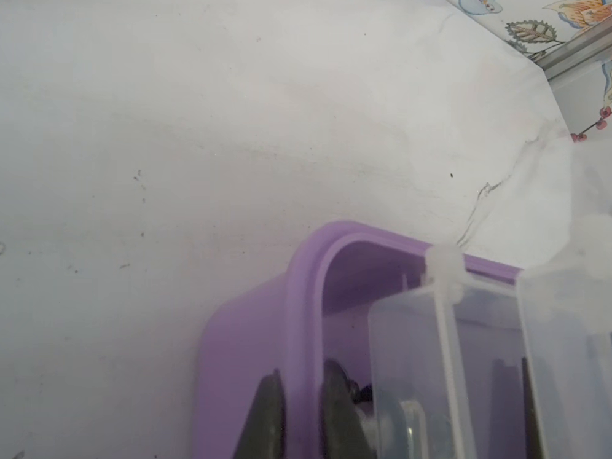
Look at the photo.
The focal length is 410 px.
- What distance is point <113, 407> from the camera at? Use metres. Tell me briefly.
- From the viewpoint of this photo, point <113, 407> is 0.134 metres away.
- Does point <212, 341> fall at a range of less than 0.11 metres from the camera? (yes/no)
- No
- Determine whether point <277, 380> or point <281, 222> is closer to the camera. Tell me briefly.
- Of point <281, 222> and point <277, 380>, the one nearer the lens is point <277, 380>.
- What distance separates point <208, 146> from point <212, 341>? Use metres. Tell me briefly.
- The distance from point <208, 146> to point <212, 341> is 0.077 metres.
- Where along the depth axis is point <525, 203>, counting from the camera? Use metres. Tell me briefly.
- The z-distance from the camera to point <525, 203> is 0.382 metres.
- Okay, how far behind point <282, 450> does point <208, 146> sit? Use metres. Tell me briefly.
- Depth-wise, point <208, 146> exceeds point <282, 450> by 0.092 metres.
- How far is point <525, 203> away from point <282, 450>? Use metres. Tell me briefly.
- distance from point <525, 203> to point <282, 450> is roughly 0.366 metres
